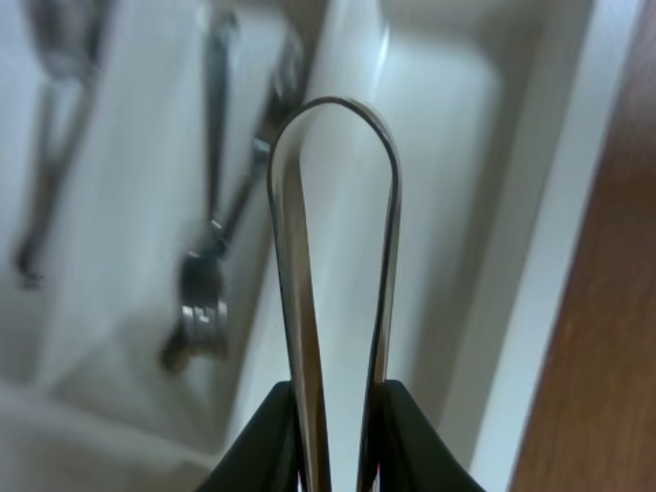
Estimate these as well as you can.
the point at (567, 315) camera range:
20.4 centimetres
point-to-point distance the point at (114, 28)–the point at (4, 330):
18.1 centimetres
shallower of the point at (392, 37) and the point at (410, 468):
the point at (410, 468)
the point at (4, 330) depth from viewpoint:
26.1 centimetres
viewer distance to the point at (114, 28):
23.6 centimetres
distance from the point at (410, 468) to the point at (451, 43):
21.0 centimetres
